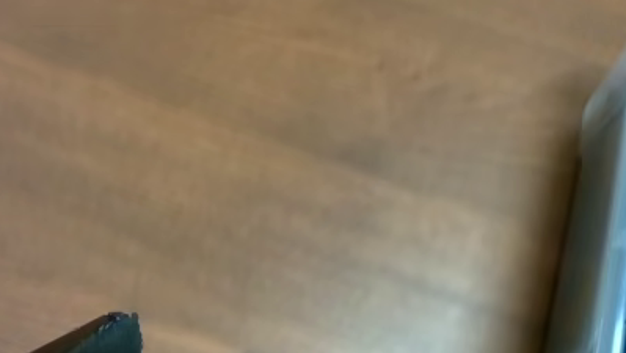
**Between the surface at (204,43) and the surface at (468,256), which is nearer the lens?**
The surface at (468,256)

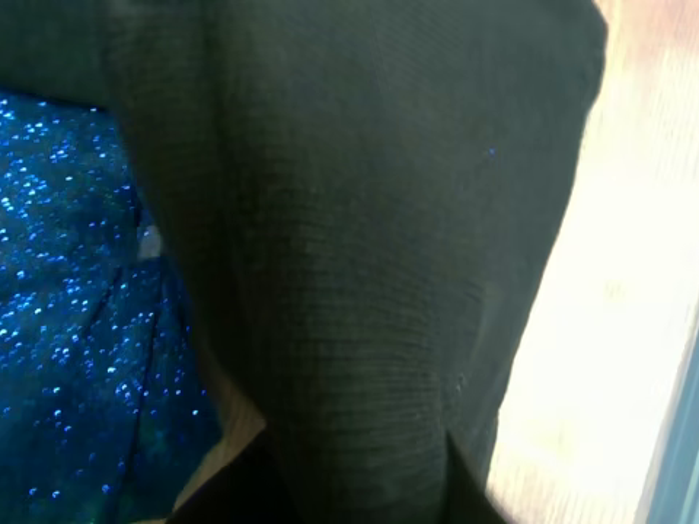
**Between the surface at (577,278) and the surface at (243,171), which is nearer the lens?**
The surface at (243,171)

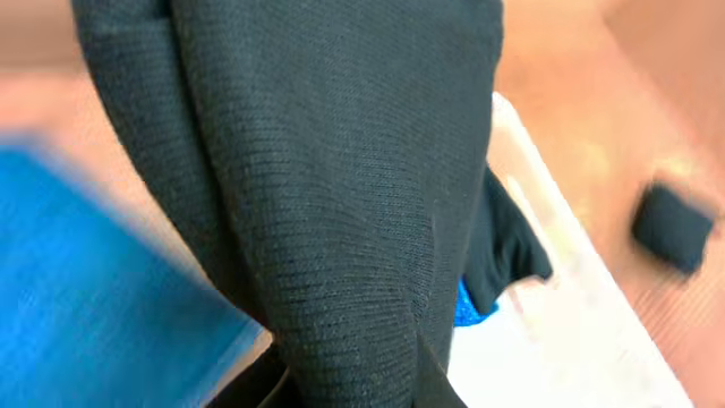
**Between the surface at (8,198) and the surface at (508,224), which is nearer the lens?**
The surface at (8,198)

